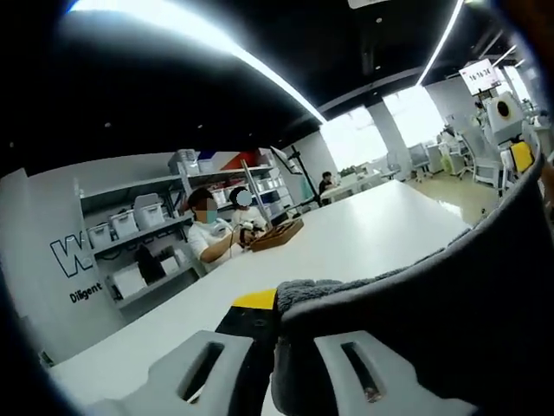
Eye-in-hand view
Query: which of the spot at (177, 206) and the spot at (350, 237) does the camera see from farther away
Result: the spot at (177, 206)
Query: Tell me whether the spot at (195, 220) is closer to the camera than the spot at (140, 248).
Result: yep
Query: Distance of the spot at (371, 243) from camera < 1 meter?
Result: yep
Query: Distance of the spot at (204, 267) from the lens? Answer in meters. Round it.
Result: approx. 1.4 meters
Query: How far is it from the spot at (204, 267) over to the spot at (140, 248)? Answer in meters. Round it.
Result: approx. 1.2 meters
Query: please estimate depth for the spot at (174, 189)
Answer in meters. Round it.
Result: approx. 2.7 meters
Query: How far apart, point to point, are the spot at (177, 206) and the spot at (195, 220)? Answer in meters. Round it.
Result: approx. 1.6 meters
